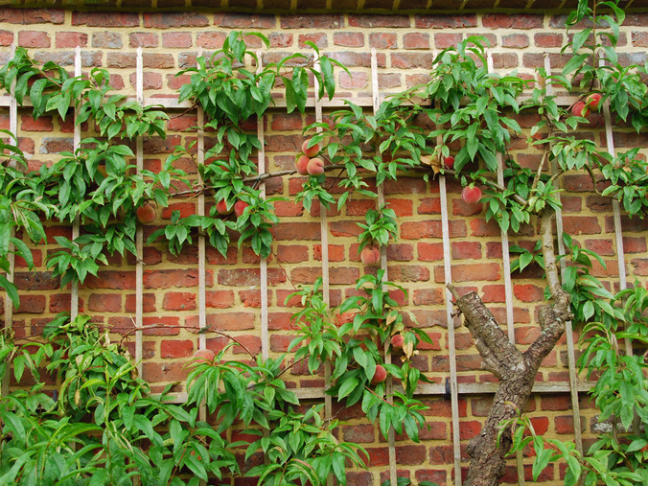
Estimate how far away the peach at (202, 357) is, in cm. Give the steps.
Endpoints: (191, 357), (215, 354)
Real size ≈ 7.2 cm
Apparent size = √((215 − 191)² + (357 − 354)²) = 24 px
Focal length ≈ 890 px
Depth = focal length × real size / apparent size = 890 × 7.2 / 24 = 267.0 cm
